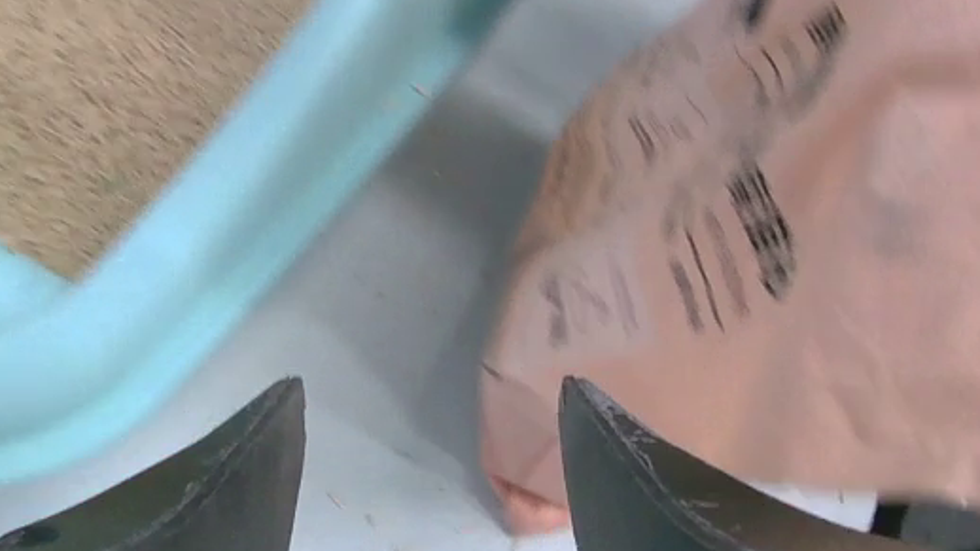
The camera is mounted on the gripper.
Splitting the photo down the middle, which half would be wrong to throw away if the part of the bag at (778, 243) is needed, right or left?
right
A puck slides from the bag at (778, 243) horizontally toward the left border of the image. Will it go over the image's central vertical line?
yes
